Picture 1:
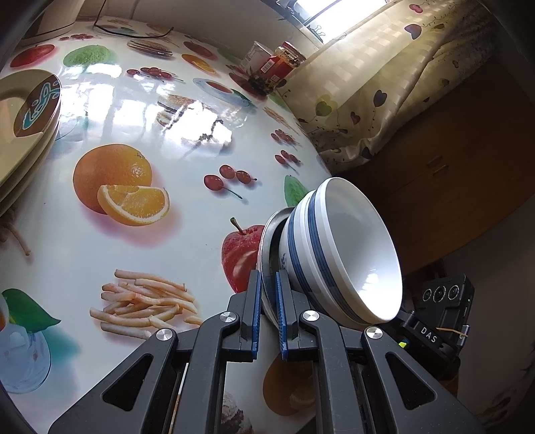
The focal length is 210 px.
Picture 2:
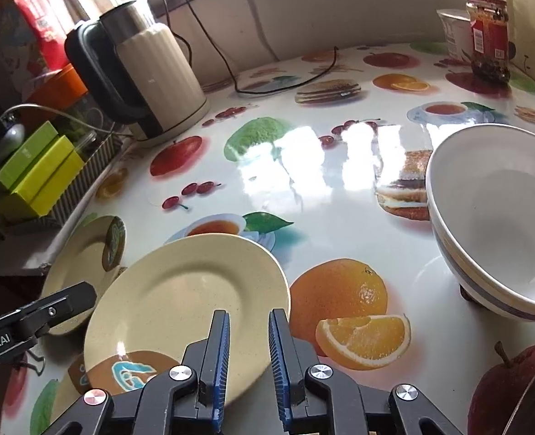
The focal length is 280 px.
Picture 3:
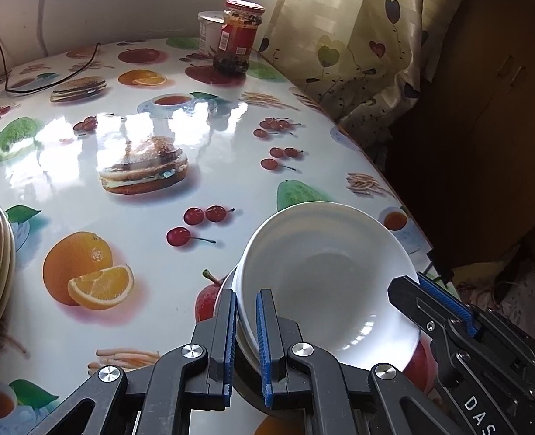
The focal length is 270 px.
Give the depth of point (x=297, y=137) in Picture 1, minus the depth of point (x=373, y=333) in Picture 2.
25 centimeters
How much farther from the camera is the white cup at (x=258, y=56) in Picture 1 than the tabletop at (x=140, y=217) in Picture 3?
15 centimeters
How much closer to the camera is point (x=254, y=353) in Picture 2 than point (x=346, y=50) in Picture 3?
38 centimeters
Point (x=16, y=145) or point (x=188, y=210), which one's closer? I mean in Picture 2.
point (x=188, y=210)
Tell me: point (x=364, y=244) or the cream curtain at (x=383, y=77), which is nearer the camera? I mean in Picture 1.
point (x=364, y=244)
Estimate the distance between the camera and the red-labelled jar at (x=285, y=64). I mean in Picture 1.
about 34 centimeters
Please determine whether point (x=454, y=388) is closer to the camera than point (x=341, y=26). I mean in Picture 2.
yes
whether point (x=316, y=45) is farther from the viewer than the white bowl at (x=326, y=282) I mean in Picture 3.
yes
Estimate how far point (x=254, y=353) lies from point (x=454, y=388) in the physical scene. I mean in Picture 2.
about 12 centimeters
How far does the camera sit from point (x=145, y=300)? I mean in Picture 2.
about 18 centimeters
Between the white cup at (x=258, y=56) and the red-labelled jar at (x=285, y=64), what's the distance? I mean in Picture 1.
about 9 centimeters
